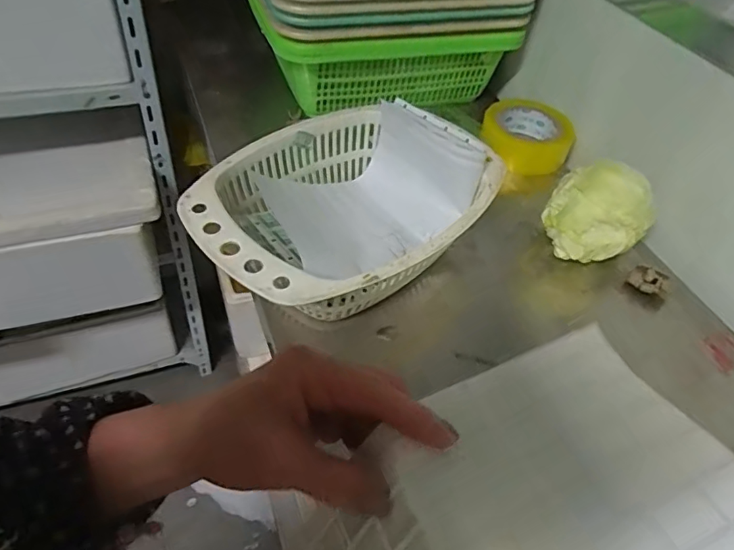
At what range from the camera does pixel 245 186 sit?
53.6 centimetres

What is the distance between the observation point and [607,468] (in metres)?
0.246

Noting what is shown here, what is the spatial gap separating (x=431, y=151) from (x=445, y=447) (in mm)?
397

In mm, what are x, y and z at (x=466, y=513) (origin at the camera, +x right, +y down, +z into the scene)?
(44, 105, 231)

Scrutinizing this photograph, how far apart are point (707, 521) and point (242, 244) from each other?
0.354m

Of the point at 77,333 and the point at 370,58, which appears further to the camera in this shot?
the point at 77,333

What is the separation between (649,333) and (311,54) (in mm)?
501

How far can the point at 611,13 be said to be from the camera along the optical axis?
616 mm

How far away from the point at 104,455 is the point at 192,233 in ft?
0.633

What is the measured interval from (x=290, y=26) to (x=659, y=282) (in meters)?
0.510

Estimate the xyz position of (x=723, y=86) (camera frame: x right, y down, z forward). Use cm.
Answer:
(35.3, -18.7, 51.6)

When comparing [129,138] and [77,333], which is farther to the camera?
[77,333]

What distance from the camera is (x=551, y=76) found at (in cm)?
73.7

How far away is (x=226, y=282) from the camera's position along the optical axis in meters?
0.994

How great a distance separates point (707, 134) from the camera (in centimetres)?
53.8

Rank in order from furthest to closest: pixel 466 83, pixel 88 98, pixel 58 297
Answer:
pixel 58 297 > pixel 88 98 > pixel 466 83

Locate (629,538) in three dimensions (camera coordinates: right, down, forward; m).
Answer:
(0.111, 0.112, 0.221)

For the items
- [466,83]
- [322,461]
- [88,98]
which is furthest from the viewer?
[88,98]

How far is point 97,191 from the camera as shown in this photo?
961 millimetres

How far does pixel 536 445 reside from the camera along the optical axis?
25.1 centimetres

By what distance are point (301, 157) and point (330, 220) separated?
0.079 m

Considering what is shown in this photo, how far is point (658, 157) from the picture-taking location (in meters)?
0.584
